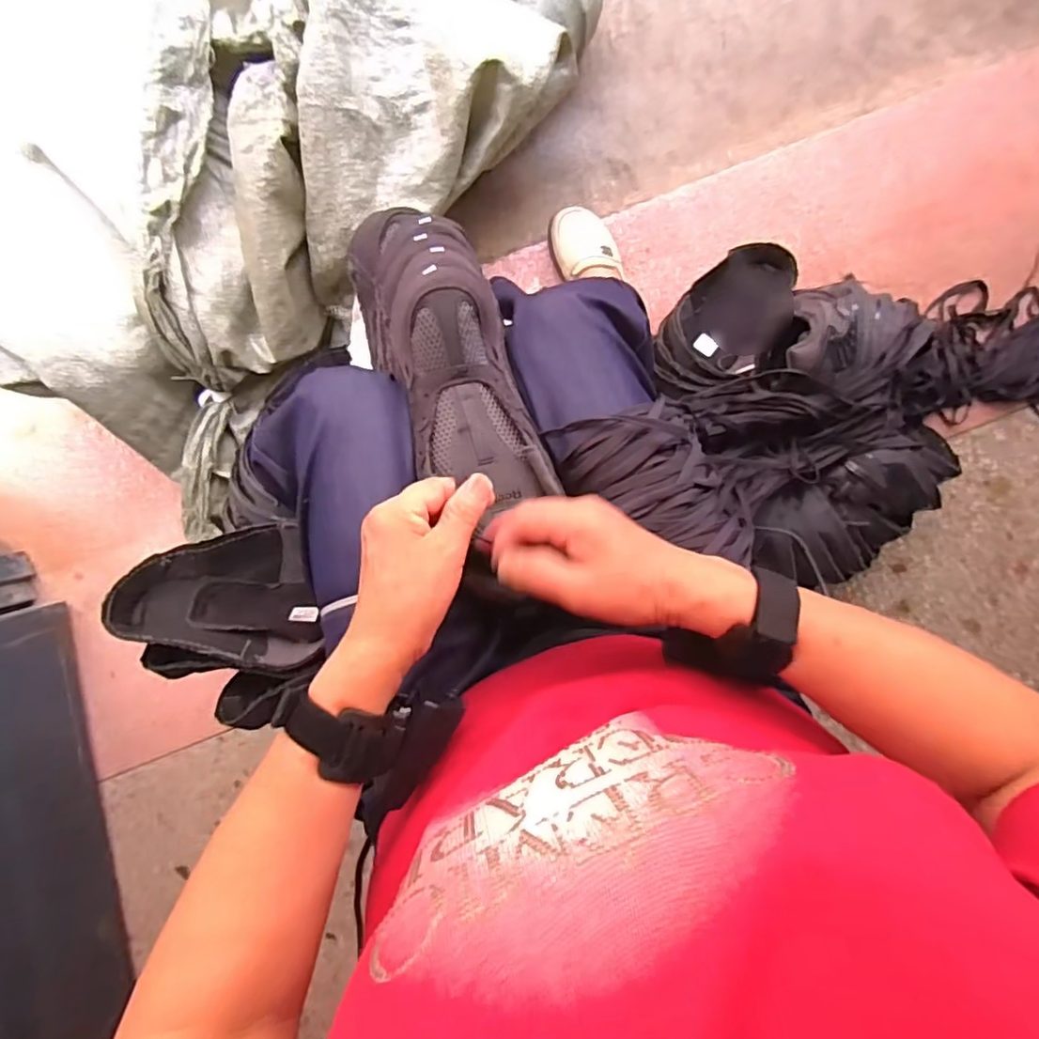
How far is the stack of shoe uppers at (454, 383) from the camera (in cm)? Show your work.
Edge pixels: (390, 209), (497, 513)
True span ≈ 24.5 cm
Apparent span = √((497 − 390)² + (513 − 209)²) = 322 px
Focal length ≈ 590 px
Distance = focal length × true span ÷ apparent span = 590 × 24.5 ÷ 322 = 44.9 cm
